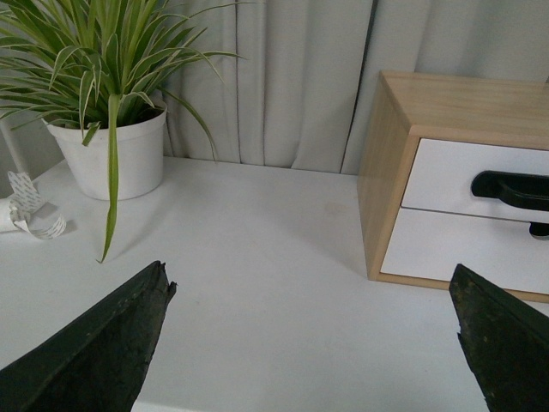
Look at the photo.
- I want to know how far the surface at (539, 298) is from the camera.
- About 41.7cm.
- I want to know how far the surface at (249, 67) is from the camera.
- About 57.6cm.
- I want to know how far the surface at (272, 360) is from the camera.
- About 34.7cm.
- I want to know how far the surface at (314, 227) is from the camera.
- About 53.8cm.
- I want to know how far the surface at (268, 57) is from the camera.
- About 57.0cm.
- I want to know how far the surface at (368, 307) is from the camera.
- About 40.7cm.
